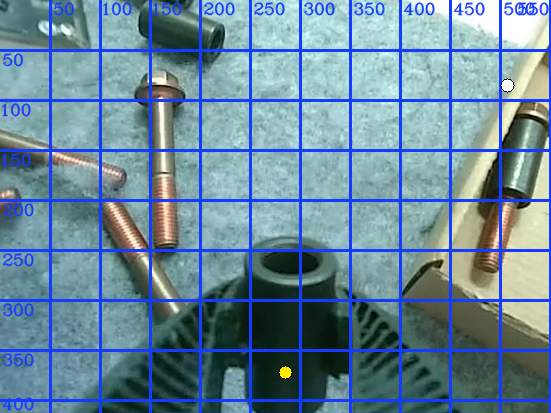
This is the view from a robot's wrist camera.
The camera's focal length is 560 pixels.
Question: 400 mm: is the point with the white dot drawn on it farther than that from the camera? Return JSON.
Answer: {"answer": false}

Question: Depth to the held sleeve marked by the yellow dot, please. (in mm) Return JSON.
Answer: {"answer_mm": 119}

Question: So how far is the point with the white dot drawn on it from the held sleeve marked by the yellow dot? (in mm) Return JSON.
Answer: {"answer_mm": 166}

